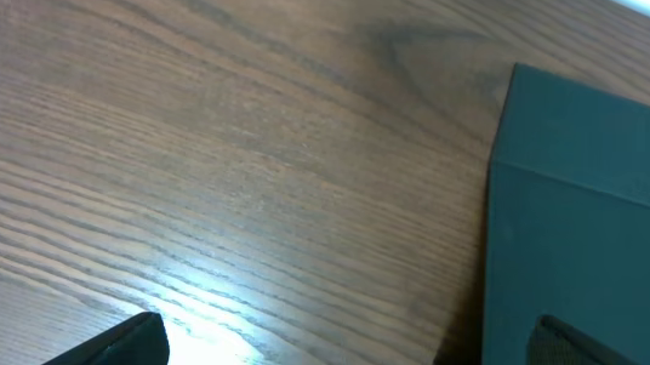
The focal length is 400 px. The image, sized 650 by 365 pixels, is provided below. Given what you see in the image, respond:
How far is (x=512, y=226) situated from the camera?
0.908 ft

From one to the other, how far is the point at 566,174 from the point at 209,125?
0.917 ft

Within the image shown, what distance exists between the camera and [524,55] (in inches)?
11.96

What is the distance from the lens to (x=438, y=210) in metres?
0.299

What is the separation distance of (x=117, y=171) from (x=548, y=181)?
0.325m

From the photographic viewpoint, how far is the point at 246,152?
0.962 ft

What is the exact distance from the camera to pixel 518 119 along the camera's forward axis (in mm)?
303

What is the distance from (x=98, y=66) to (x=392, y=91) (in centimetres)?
21.2

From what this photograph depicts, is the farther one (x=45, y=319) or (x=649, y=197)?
(x=649, y=197)

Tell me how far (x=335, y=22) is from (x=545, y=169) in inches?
7.83

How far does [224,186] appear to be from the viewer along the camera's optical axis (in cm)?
29.2

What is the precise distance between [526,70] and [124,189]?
317mm

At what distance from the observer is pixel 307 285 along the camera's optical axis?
29.4cm

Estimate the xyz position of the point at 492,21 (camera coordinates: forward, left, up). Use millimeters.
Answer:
(303, -131, 125)

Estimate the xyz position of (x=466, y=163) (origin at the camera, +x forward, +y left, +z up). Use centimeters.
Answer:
(30.1, -11.0, 1.5)

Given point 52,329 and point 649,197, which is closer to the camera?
point 52,329

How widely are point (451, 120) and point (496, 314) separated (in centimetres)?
14.5

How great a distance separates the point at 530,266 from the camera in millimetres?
264

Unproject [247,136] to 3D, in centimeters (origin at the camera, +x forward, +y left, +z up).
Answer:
(29.3, 5.6, 3.4)

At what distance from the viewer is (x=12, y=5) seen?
28.6 centimetres
